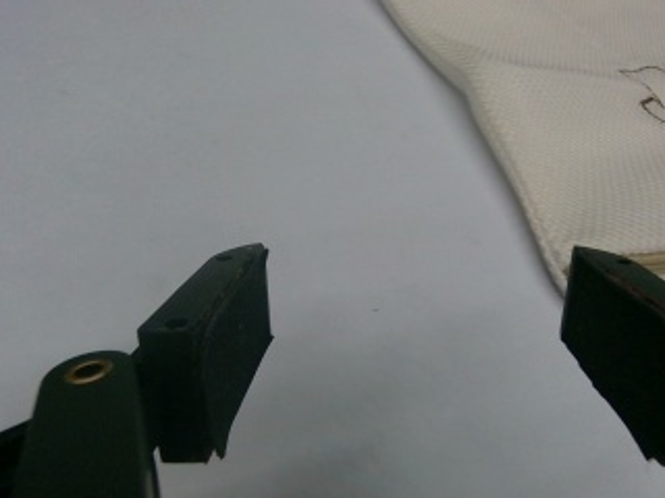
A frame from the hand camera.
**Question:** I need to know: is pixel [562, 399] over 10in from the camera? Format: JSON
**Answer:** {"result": false}

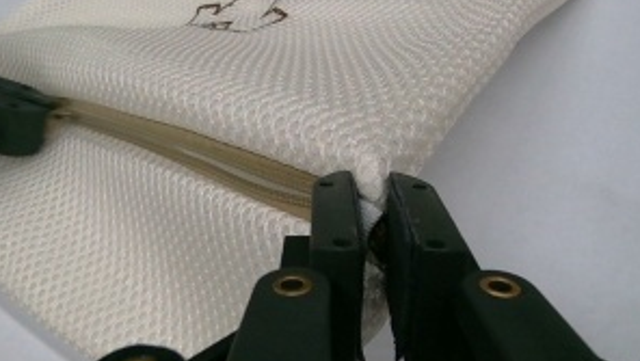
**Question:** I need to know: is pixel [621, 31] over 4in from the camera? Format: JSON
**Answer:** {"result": true}

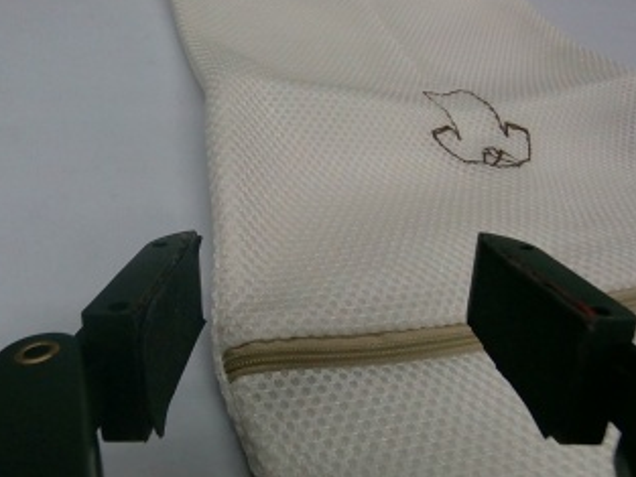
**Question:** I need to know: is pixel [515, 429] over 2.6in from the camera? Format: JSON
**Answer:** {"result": true}

